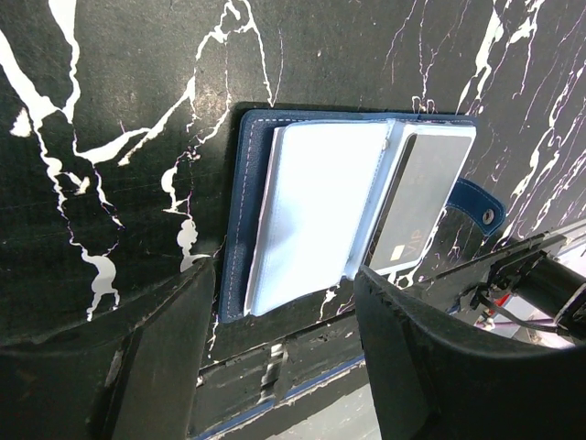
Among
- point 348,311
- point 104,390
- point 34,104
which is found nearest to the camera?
point 104,390

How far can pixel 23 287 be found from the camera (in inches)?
4.65

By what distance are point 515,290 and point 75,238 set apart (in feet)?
1.660

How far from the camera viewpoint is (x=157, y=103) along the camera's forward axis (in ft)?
0.367

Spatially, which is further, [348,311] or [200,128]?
[348,311]

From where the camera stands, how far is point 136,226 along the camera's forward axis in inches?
5.13

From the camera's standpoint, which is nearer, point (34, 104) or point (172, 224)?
point (34, 104)

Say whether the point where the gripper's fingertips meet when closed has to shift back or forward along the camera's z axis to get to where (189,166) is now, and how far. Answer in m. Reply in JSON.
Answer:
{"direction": "back", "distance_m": 0.020}

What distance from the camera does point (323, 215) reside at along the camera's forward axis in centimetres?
16.9

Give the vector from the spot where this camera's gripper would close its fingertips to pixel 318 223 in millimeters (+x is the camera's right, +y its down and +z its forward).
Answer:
(17, -19, 20)

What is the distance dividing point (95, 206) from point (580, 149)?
1.463 feet

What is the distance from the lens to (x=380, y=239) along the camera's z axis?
204 mm

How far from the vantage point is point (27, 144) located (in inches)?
3.88

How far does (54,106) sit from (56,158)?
0.049 feet

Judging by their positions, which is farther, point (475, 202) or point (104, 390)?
point (475, 202)

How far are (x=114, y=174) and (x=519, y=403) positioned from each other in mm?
118

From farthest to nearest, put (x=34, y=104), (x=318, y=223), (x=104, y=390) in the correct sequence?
(x=318, y=223)
(x=34, y=104)
(x=104, y=390)

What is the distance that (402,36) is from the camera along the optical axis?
0.504 feet

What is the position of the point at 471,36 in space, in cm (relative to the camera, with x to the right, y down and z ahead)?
(9.3, -9.4, 17.9)

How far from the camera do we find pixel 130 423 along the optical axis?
0.241 ft

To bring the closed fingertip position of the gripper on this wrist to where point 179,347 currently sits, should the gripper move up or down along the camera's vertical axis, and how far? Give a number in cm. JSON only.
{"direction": "down", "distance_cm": 1.8}

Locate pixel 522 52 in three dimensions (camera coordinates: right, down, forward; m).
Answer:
(0.141, -0.101, 0.212)

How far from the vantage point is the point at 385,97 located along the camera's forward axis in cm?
16.7

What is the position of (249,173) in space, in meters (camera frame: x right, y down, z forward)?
(-0.014, -0.019, 0.140)

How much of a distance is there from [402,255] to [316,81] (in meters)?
0.131

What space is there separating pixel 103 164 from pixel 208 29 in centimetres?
5.3

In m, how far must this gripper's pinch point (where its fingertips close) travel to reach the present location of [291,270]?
0.028
